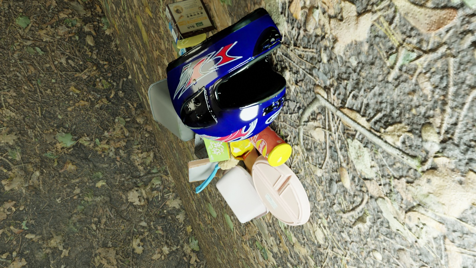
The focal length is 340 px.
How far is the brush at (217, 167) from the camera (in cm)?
120.6
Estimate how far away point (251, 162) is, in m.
1.081
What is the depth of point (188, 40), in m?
1.091
